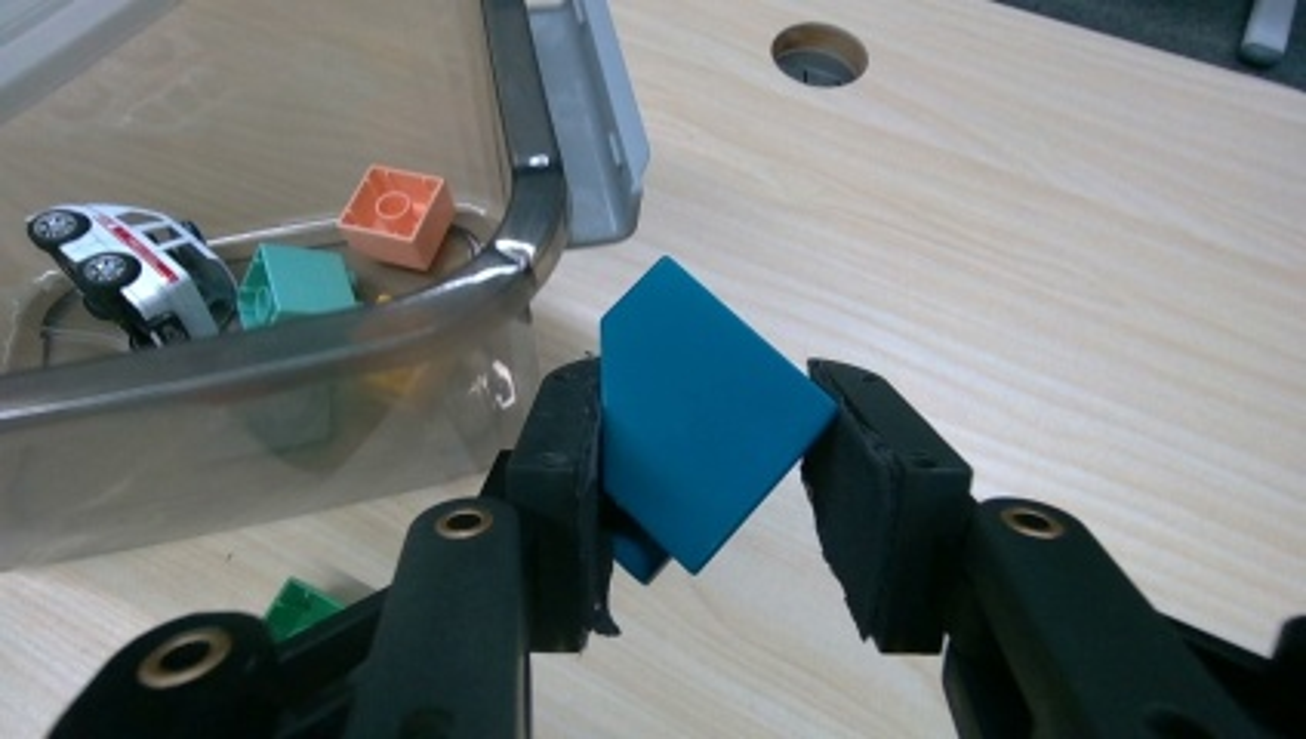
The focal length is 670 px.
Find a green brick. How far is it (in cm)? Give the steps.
Location: (297, 287)
Opposite edges: (239, 289), (352, 273)
Size in the image = √((352 − 239)² + (289 − 273)²) = 114 px
True size ≈ 4.2 cm
Distance = focal length × true size / size in the image = 670 × 4.2 / 114 = 24.7 cm
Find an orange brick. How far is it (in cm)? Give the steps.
Location: (395, 214)
Opposite edges: (346, 204), (448, 229)
Size in the image = √((448 − 346)² + (229 − 204)²) = 105 px
True size ≈ 3.8 cm
Distance = focal length × true size / size in the image = 670 × 3.8 / 105 = 24.2 cm
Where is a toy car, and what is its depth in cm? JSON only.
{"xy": [124, 266], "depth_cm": 22.0}
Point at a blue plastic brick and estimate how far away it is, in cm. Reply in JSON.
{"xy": [703, 407], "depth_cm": 8.9}
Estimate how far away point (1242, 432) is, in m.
0.251
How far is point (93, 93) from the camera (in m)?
0.313
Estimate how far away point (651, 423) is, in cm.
9.1
